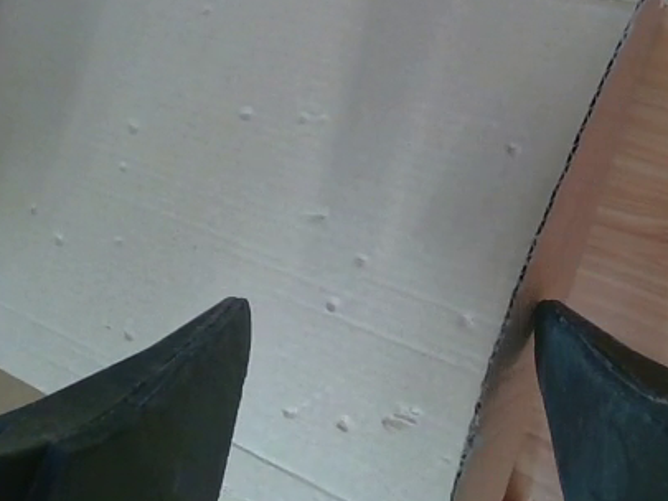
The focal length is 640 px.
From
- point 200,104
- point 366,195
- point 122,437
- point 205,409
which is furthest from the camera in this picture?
point 200,104

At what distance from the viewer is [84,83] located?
0.25 meters

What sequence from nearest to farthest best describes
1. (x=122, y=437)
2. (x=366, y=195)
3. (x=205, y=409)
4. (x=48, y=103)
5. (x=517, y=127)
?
(x=122, y=437), (x=205, y=409), (x=517, y=127), (x=366, y=195), (x=48, y=103)

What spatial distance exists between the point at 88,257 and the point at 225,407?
13.2 centimetres

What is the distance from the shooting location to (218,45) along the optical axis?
0.740ft

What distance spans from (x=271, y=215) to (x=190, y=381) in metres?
0.11

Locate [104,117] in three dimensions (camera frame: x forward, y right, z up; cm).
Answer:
(24.6, -8.5, 5.0)

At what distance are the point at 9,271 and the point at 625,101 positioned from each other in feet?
0.75

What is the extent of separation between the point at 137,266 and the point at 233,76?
0.07 metres

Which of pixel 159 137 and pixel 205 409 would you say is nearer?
pixel 205 409

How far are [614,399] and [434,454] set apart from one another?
0.314ft

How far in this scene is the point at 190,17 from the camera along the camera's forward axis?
231 mm

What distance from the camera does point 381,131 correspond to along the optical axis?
19.9cm

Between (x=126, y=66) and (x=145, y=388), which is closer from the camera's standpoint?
(x=145, y=388)

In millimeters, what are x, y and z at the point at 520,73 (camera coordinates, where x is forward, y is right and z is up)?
(178, 54, 51)

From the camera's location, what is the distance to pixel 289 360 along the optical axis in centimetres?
20.6

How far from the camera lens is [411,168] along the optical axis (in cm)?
19.5

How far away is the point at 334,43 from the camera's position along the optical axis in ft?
0.67

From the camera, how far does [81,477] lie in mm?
75

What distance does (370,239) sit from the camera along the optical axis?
201mm

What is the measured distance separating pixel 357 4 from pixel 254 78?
4.3cm

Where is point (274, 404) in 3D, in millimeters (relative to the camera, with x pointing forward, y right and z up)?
(205, -18, -48)

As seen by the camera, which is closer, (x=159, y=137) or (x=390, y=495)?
(x=390, y=495)
